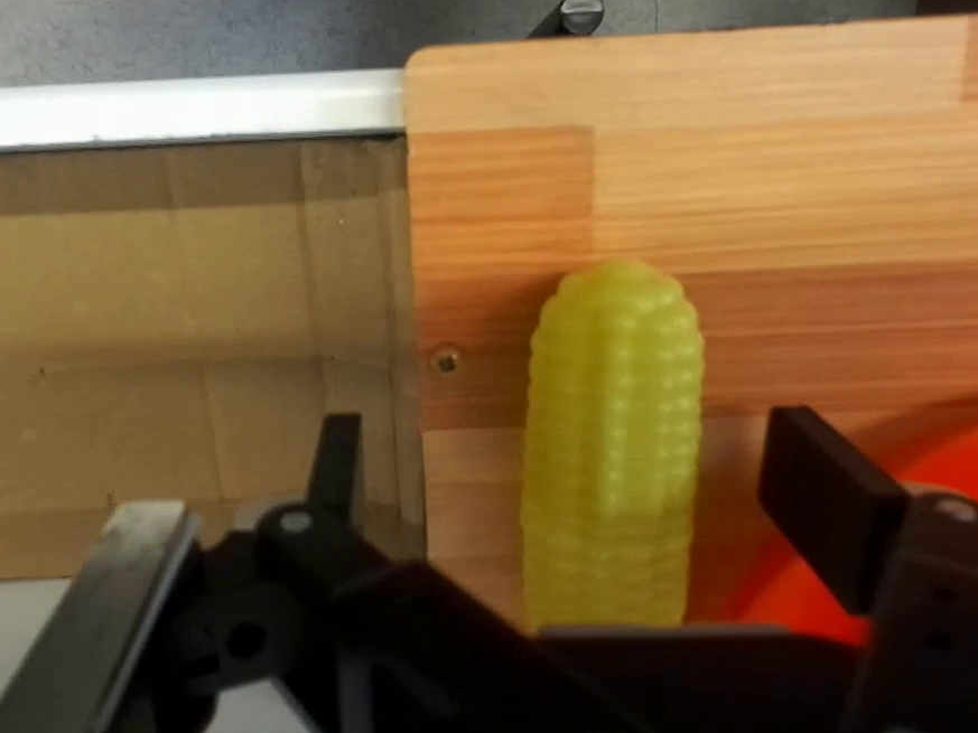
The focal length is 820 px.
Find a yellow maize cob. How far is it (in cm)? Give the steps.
Position in the image: (616, 434)
Edge pixels: (523, 441), (701, 451)
Apparent span = √((701 - 523)² + (451 - 441)²) = 178 px
Actual span ≈ 3.3 cm
Distance = focal length × actual span / apparent span = 820 × 3.3 / 178 = 15.2 cm
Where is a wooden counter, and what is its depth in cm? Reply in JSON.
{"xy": [778, 177], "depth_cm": 16.1}
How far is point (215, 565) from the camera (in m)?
0.114
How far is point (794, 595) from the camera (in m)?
0.172
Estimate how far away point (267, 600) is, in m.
0.113
